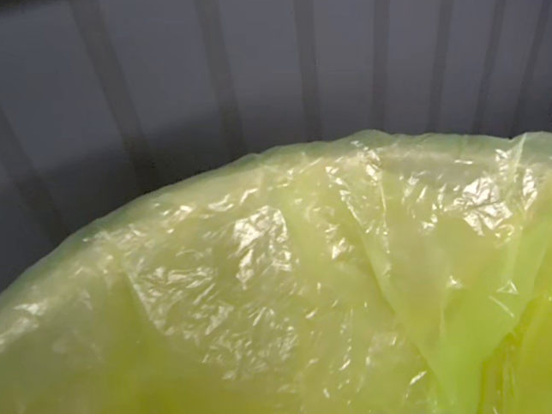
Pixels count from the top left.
From the look of it, the spot at pixel <217, 177> is 18 centimeters from the camera.
The spot at pixel <190, 380> lies at roughly 18 centimeters from the camera.
From the look of it, the spot at pixel <362, 69> is 40 centimeters from the camera.
The camera's distance to the spot at pixel <253, 237> comes out to 18 centimeters.
The distance from the camera to the spot at pixel <149, 7> is 31 centimeters.
From the look of it, the spot at pixel <191, 225> is 18 centimeters from the camera.
In camera coordinates, the spot at pixel <215, 125> has a depth of 38 centimeters.
